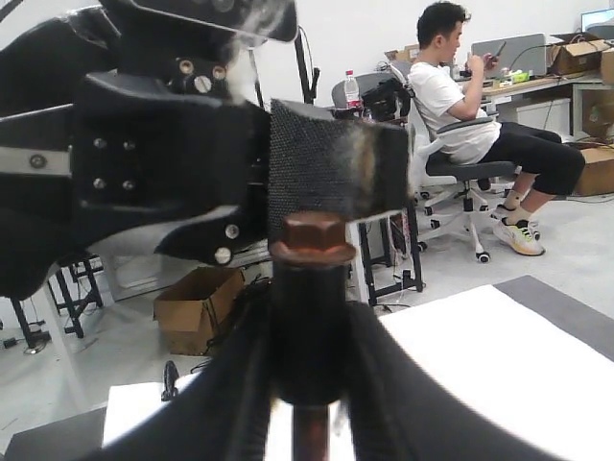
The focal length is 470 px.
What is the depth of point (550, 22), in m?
4.379
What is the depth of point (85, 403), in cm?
170.9
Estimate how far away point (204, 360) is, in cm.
190.9
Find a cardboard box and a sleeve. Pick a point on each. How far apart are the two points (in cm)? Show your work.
Cardboard box: pixel (577, 55), depth: about 306.3 cm
Sleeve: pixel (437, 91), depth: about 221.5 cm
Offset across the image: about 120.9 cm
Depth offset = 306.3 - 221.5 = 84.8 cm
Total distance = sqrt(offset across the image^2 + depth offset^2) = sqrt(120.9^2 + 84.8^2) = 147.7 cm
